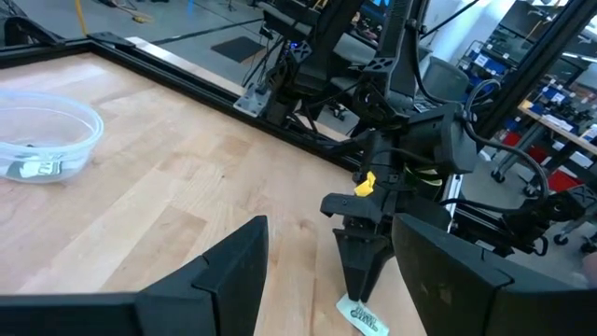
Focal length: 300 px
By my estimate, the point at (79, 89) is 44.2cm from the camera.
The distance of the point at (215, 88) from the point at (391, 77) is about 38.6cm.
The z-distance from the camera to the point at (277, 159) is 52.6cm.
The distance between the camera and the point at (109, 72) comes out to 51.7cm.
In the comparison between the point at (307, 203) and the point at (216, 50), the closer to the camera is the point at (307, 203).
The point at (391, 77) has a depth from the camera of 35.3cm.
